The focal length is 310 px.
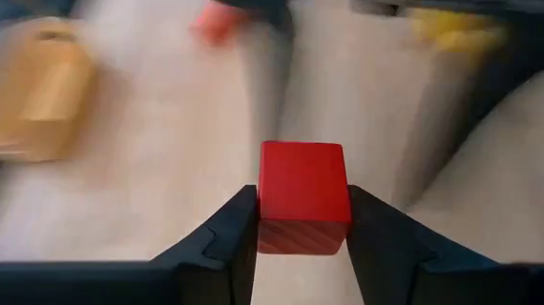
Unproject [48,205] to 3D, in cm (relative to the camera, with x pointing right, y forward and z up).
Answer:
(-22.6, 30.8, -5.3)

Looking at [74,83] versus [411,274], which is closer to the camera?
[411,274]

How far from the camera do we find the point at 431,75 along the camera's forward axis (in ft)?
0.80

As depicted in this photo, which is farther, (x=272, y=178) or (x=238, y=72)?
(x=238, y=72)

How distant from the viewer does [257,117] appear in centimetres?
27.8

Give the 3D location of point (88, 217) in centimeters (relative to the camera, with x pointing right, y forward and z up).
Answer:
(-17.1, 28.5, -6.1)

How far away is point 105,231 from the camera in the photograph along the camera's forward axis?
10.73 inches

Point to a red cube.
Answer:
(303, 197)

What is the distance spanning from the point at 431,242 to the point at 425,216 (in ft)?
0.50

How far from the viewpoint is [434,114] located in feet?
0.75

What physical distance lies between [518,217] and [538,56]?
0.10 meters

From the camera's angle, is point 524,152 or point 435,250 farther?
point 524,152

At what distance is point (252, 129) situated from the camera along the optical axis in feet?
0.90

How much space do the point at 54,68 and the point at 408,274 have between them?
0.45 metres

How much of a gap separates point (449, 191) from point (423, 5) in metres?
0.13

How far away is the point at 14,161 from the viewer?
1.134ft

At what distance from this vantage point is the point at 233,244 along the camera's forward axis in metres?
0.07

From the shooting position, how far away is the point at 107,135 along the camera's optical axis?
328 millimetres
